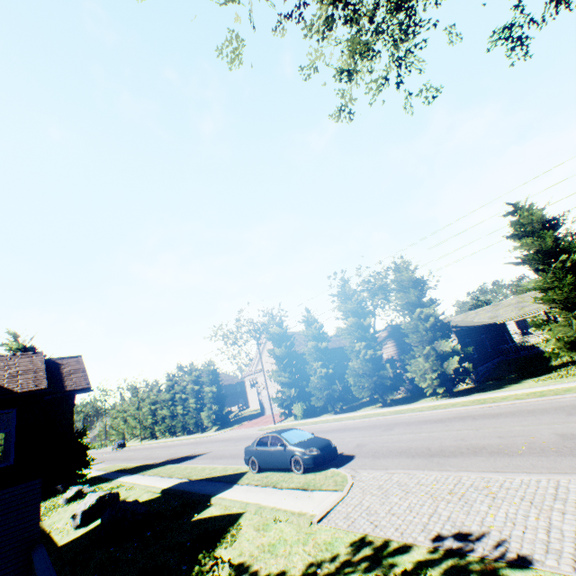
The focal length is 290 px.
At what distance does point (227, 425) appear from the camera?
4425cm

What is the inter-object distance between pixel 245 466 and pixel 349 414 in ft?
38.7

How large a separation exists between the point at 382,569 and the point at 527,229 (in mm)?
19698

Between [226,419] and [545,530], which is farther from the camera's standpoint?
[226,419]

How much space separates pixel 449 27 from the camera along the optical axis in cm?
939

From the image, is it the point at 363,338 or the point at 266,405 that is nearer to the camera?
the point at 363,338

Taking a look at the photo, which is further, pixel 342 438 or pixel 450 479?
pixel 342 438

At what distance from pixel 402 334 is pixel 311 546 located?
23.2 meters

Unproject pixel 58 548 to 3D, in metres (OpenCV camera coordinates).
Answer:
(-10.98, 12.44, 13.75)

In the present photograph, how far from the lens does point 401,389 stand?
89.2ft

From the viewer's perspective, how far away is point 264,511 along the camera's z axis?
901 cm

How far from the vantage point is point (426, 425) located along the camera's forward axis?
14.6 m

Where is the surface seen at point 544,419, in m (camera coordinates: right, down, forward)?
(9.66, 4.98, 10.87)

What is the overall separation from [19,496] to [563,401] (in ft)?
73.7

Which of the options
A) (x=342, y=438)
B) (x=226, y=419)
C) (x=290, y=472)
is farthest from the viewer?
(x=226, y=419)

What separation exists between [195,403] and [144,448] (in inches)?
416

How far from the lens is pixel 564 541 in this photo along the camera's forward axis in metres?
4.73

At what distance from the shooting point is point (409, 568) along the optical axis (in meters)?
5.10

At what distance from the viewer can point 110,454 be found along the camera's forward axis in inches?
2077

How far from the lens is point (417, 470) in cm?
918

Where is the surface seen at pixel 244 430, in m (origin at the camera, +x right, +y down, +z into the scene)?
(-5.10, 16.65, 33.62)

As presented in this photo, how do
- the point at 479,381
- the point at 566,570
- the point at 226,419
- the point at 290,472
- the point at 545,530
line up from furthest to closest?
the point at 226,419, the point at 479,381, the point at 290,472, the point at 545,530, the point at 566,570

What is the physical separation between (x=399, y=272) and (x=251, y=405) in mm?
41314
